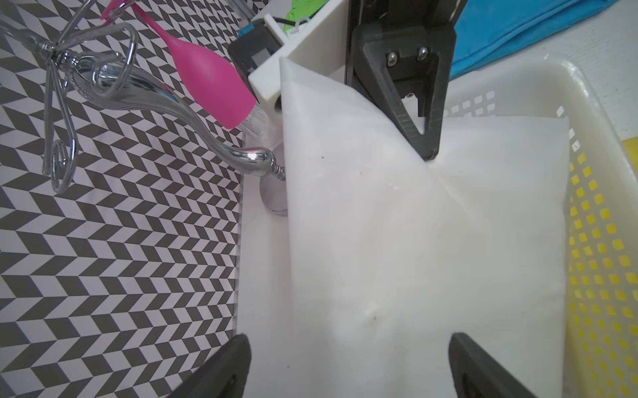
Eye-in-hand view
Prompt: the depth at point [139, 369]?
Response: 329mm

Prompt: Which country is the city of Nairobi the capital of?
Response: Nairobi is the capital of Kenya.

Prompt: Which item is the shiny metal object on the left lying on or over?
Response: The grey and white patterned surface

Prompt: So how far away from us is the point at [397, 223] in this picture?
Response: 126mm

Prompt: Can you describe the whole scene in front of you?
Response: A dark gripper is over a white sheet that looks like paper or thin cloth, with a pale plastic basket with holes on the right. On the left is a surface with a grey and white geometric pattern, along with a shiny metal object and a bright pink item. Something bright blue lies near the top right.

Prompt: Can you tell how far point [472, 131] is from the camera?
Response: 151mm

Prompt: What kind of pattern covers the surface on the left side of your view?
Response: It has a geometric pattern of dark grey and white slanted shapes arranged in zigzag rows.

